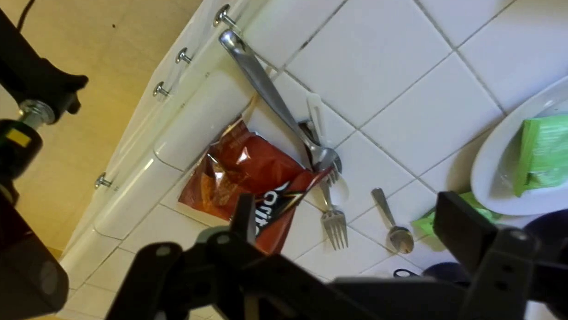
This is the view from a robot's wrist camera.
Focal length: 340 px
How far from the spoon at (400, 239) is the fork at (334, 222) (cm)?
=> 10.1
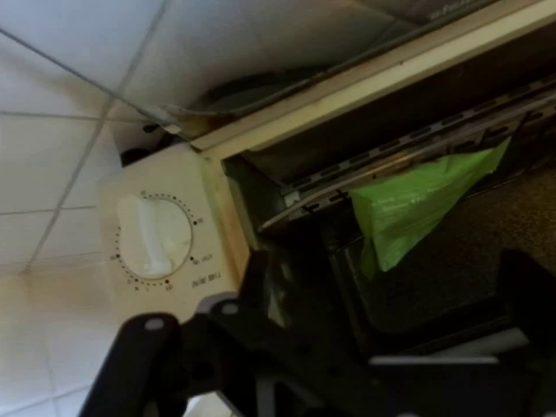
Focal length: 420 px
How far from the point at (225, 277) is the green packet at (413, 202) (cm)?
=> 10.1
